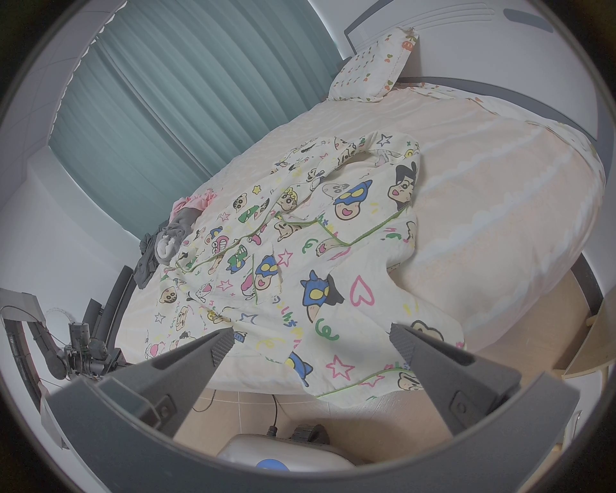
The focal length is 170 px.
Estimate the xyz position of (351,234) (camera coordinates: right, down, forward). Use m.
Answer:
(0.039, -0.011, 0.149)

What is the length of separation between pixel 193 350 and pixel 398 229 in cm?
16.1

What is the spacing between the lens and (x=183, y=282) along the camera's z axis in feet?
0.983

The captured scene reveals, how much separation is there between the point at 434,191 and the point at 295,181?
22.6cm

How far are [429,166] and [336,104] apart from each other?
2.674ft

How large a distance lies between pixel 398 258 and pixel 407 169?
0.339 ft

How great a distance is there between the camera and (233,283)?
8.65 inches

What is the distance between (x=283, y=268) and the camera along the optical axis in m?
0.187

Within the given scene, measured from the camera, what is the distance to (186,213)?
573 millimetres

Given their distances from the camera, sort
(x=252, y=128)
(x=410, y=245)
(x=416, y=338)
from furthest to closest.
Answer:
(x=252, y=128) > (x=410, y=245) > (x=416, y=338)

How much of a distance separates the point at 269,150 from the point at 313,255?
2.201 feet

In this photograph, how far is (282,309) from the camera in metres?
0.156

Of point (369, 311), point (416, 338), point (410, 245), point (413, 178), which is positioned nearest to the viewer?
point (416, 338)

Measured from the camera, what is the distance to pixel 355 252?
0.426 feet

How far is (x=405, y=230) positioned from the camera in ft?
0.423

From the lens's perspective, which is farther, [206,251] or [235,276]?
[206,251]

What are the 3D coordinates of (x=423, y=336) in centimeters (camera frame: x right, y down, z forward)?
(5.5, 4.3, 6.4)

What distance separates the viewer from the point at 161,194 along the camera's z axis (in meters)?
1.452

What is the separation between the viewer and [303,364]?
0.119 meters

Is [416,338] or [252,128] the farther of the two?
[252,128]

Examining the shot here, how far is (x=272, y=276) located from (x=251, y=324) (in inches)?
2.34

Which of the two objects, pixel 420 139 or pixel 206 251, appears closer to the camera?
pixel 420 139

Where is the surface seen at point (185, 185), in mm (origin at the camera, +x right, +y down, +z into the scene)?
(-1295, -636, 1443)
